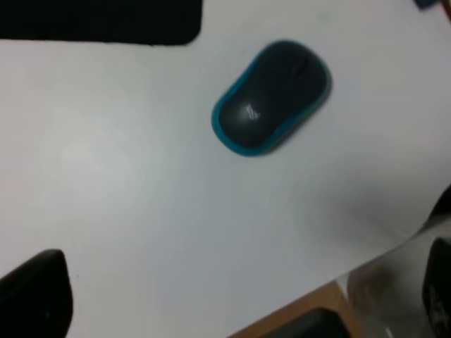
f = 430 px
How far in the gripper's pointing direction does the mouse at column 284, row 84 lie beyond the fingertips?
0.205 metres or so.

